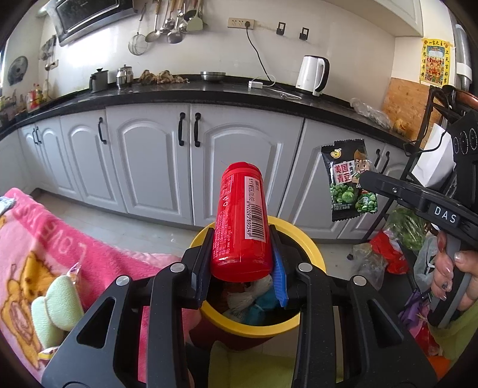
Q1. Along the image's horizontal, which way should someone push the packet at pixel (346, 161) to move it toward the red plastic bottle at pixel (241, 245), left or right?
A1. left

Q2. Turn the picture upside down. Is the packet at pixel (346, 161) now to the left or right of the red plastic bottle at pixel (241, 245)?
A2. left

